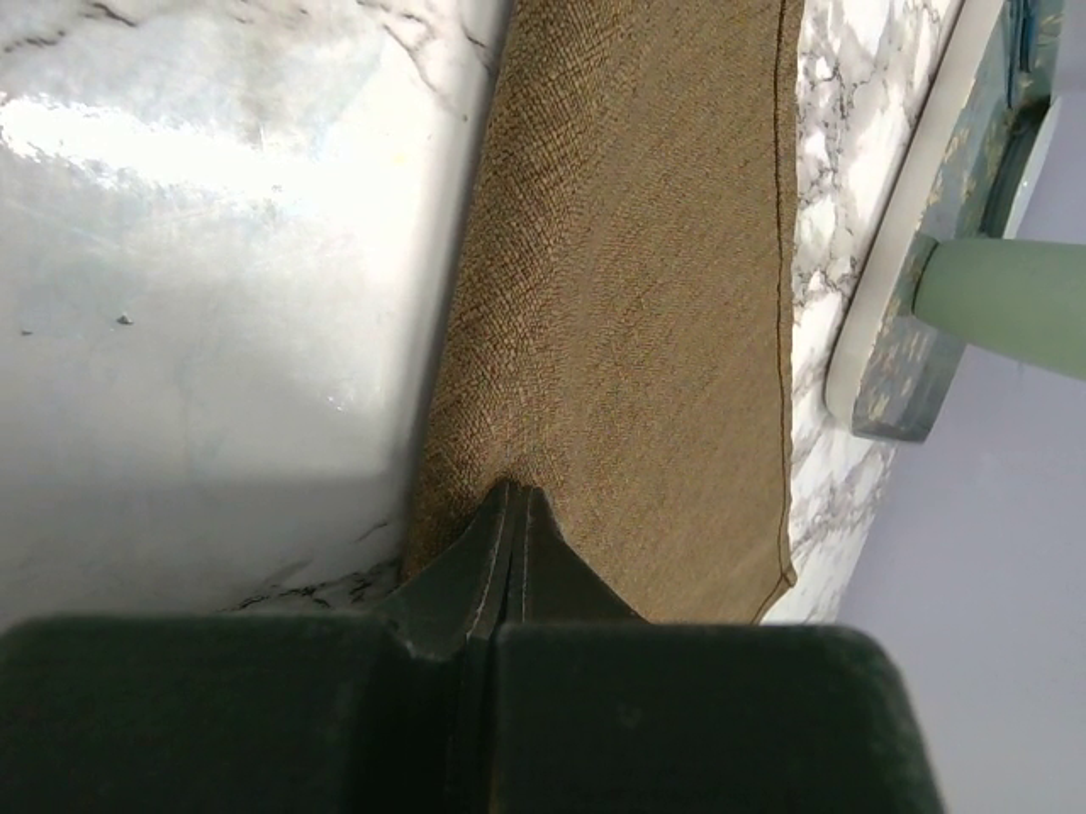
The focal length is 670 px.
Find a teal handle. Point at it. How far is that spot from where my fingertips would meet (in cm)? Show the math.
Where the fingertips would meet: pixel (518, 499), depth ≈ 14.9 cm
Teal handle: pixel (1008, 297), depth ≈ 39.0 cm
Forward = object depth - fingertip depth = 39.0 - 14.9 = 24.1 cm
Right of the fingertips ≈ 28.0 cm
Down from the fingertips ≈ -8.9 cm
Distance = sqrt(forward^2 + right^2 + down^2) = sqrt(24.1^2 + 28.0^2 + (-8.9)^2) = 38.0 cm
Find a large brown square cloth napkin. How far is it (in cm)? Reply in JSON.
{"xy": [613, 377], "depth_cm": 17.1}
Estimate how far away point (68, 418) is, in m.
0.077
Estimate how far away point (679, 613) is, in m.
0.278
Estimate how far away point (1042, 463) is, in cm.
65.0
